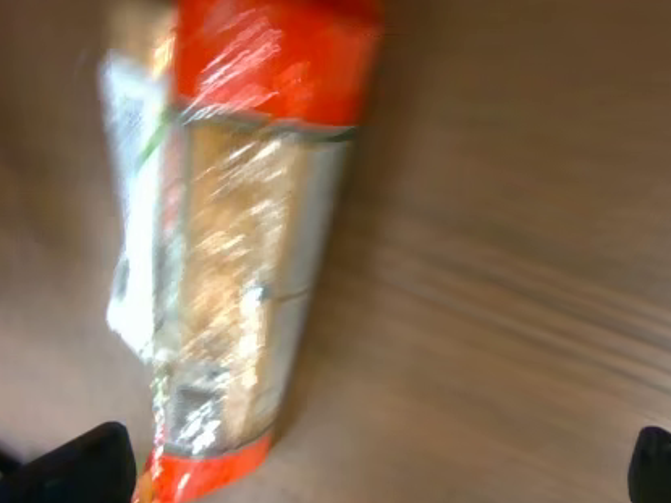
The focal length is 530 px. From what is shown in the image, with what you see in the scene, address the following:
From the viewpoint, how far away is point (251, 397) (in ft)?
0.91

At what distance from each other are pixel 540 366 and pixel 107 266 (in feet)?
0.94

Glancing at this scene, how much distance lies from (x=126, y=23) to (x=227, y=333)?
175 mm

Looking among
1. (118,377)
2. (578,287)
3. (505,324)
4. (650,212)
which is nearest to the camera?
(650,212)

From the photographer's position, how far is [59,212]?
374mm

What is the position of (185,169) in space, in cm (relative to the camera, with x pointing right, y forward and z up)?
(-6.0, 22.0, 3.4)

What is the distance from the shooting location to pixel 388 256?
258 millimetres

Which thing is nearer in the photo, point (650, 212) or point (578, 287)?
point (650, 212)

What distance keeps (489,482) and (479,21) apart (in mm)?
227

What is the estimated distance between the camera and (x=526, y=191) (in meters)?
0.21

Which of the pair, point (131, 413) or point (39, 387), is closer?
point (131, 413)

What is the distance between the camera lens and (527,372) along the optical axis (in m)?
0.24

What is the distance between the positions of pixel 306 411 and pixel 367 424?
0.136ft

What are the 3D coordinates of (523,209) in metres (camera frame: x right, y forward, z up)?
(0.080, 0.218, 0.018)

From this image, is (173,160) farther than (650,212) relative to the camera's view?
Yes

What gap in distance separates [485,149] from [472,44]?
4.2 centimetres

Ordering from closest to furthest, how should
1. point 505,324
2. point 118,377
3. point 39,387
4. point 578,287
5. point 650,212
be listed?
point 650,212 → point 578,287 → point 505,324 → point 118,377 → point 39,387

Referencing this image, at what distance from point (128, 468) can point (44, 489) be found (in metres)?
0.03

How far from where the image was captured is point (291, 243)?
24.0 cm

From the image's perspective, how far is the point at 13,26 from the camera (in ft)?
1.10

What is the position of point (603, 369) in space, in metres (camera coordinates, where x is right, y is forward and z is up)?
(0.120, 0.223, -0.053)

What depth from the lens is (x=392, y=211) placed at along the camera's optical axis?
24.9 centimetres

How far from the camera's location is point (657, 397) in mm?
215
